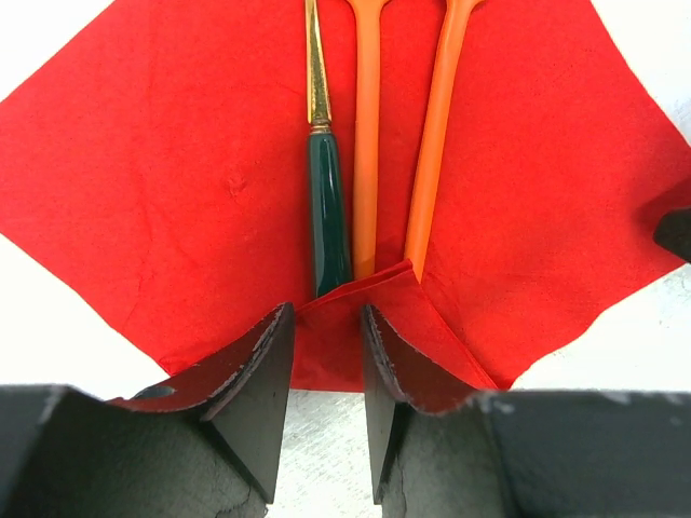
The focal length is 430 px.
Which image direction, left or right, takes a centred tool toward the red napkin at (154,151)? Left
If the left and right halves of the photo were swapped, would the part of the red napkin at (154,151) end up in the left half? No
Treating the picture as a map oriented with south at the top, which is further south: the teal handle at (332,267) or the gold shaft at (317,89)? The gold shaft
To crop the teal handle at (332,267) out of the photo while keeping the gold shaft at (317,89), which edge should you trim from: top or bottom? Bottom
